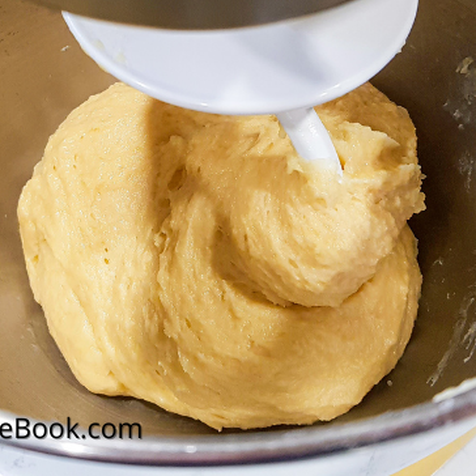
Question: Before I pick it up, is the ball of yellow dough wider than 20 cm?
Answer: no

Question: farther from camera: the ball of yellow dough or the white plastic dough hook?
Answer: ball of yellow dough

